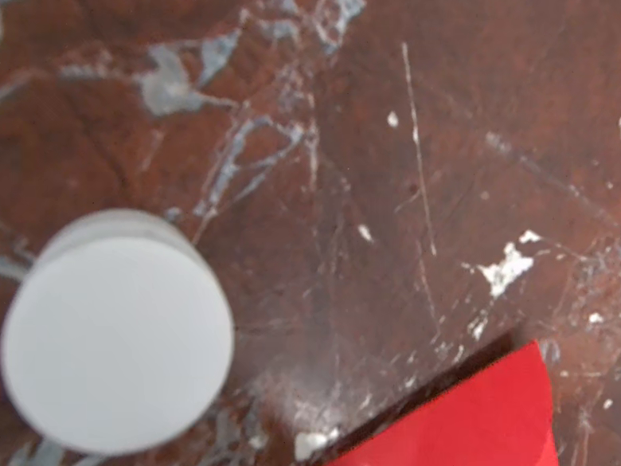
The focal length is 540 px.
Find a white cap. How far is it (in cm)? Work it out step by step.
Position in the image: (120, 322)
Edge pixels: (26, 276), (212, 400)
Apparent size = √((212 - 26)² + (400 - 276)²) = 224 px
Physical size ≈ 2.3 cm
Depth = focal length × physical size / apparent size = 540 × 2.3 / 224 = 5.5 cm
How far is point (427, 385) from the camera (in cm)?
10.5
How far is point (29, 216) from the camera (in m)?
0.07
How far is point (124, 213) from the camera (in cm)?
7.4
